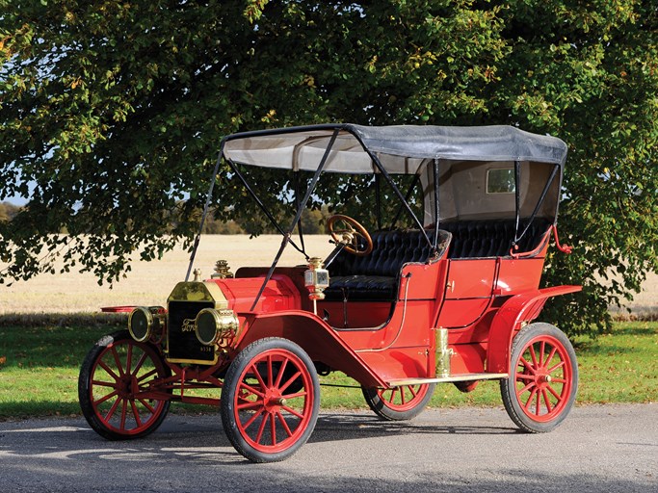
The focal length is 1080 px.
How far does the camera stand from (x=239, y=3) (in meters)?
16.4

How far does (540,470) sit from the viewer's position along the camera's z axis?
730 centimetres

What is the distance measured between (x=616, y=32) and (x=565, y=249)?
26.5 ft

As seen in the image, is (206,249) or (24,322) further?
(206,249)

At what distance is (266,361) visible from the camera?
8000 millimetres

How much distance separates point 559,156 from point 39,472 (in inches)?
219

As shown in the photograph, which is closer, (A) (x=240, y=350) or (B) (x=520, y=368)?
(A) (x=240, y=350)

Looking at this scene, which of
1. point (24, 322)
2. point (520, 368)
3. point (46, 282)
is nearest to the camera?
point (520, 368)

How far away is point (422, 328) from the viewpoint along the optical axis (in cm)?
901

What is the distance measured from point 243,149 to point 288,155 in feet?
1.81

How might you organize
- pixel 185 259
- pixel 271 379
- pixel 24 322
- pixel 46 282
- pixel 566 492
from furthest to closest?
pixel 185 259 > pixel 46 282 > pixel 24 322 > pixel 271 379 > pixel 566 492

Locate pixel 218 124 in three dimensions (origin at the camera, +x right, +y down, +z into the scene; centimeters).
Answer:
(-156, -171, 1516)

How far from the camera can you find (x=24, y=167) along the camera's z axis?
16.0 m

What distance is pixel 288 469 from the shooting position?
734cm

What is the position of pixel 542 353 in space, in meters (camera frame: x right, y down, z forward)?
(1.89, 0.95, 9.52)

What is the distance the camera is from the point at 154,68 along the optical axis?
611 inches

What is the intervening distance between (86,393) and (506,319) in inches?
140

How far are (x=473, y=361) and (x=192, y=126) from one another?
763 centimetres

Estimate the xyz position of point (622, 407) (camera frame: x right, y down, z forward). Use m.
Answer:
(3.00, 1.65, 11.01)

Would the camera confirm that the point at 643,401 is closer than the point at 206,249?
Yes

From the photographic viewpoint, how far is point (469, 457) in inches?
307

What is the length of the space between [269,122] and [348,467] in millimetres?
8989

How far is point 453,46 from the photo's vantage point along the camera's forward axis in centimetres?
1499
